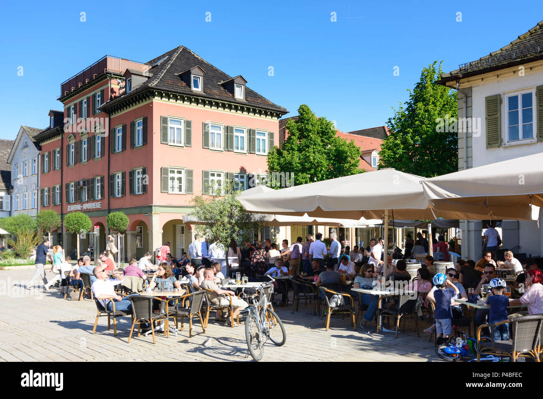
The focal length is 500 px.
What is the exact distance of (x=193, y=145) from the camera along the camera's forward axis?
102ft

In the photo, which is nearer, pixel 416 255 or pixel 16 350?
pixel 16 350

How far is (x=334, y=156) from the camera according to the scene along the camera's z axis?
103 feet

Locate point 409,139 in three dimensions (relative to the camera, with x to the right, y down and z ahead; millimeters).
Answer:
(7592, -3329, 27797)

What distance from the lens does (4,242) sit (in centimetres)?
4716

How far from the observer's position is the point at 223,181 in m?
31.8

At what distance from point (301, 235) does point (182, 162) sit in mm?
10971

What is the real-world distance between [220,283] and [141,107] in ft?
73.6

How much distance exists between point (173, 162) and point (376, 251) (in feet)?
58.6

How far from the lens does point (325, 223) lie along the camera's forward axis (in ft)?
59.9

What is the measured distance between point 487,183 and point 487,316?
224cm

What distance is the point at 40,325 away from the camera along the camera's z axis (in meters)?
10.5

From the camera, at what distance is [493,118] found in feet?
53.6

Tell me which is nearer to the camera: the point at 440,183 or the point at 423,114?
the point at 440,183

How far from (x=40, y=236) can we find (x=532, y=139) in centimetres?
3429

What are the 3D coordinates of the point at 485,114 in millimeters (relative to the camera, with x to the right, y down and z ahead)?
(7049, -2780, 16562)

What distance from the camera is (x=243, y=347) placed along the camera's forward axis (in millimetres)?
8109

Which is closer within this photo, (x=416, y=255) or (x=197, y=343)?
(x=197, y=343)

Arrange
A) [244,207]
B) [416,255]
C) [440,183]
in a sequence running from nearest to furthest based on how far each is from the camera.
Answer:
1. [440,183]
2. [244,207]
3. [416,255]

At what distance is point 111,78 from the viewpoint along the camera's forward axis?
34781 mm

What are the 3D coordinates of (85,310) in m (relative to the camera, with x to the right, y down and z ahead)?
(-4.69, 2.80, 12.74)

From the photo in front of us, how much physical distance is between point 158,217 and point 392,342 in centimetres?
2302

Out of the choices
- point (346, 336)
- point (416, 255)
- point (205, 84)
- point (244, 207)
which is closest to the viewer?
point (346, 336)
